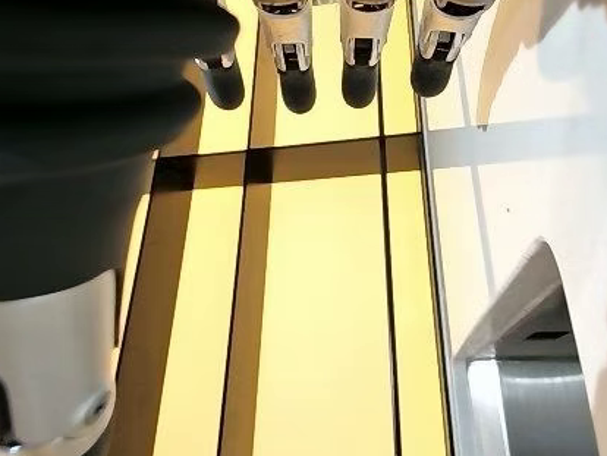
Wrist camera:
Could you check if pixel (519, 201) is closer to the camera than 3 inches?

no

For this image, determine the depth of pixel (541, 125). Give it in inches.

6.0

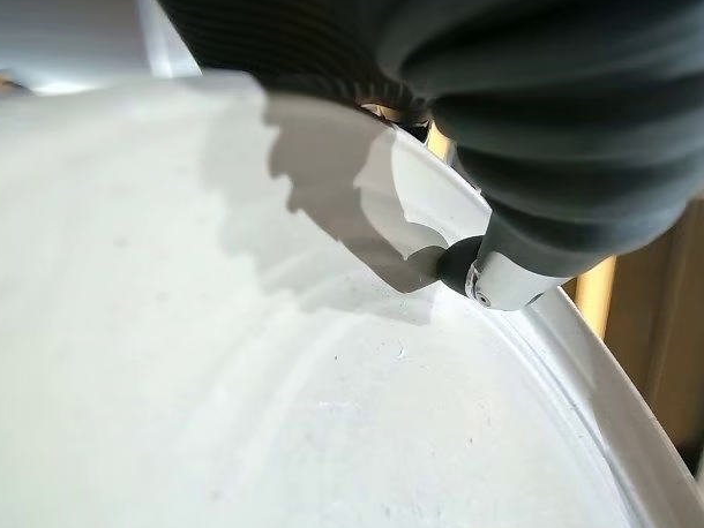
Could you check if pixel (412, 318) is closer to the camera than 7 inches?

yes

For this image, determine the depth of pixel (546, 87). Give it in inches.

2.0

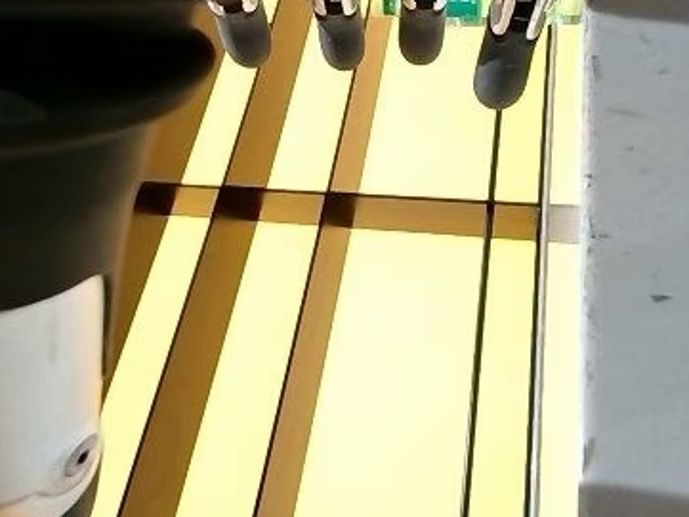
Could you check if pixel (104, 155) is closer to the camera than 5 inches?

yes

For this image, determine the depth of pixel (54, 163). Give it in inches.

2.3

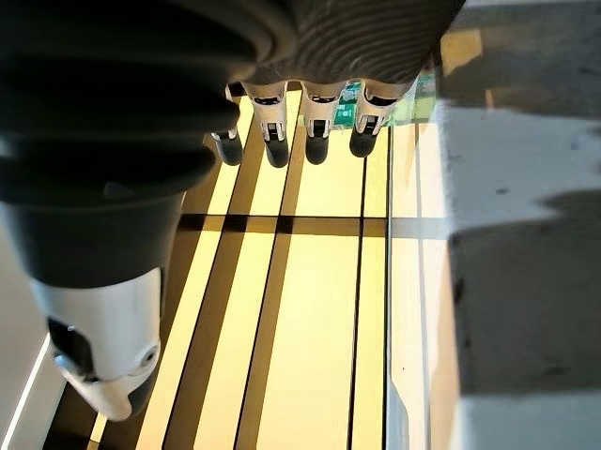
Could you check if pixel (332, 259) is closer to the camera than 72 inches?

yes

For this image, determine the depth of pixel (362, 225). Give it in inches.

31.8

